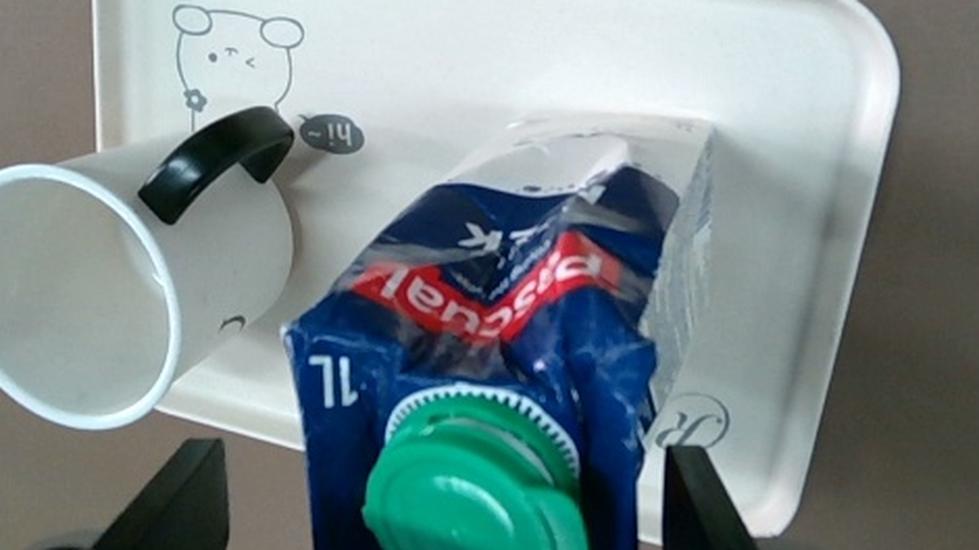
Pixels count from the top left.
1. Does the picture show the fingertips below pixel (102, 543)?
no
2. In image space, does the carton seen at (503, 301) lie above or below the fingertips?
above
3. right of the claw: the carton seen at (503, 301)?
yes
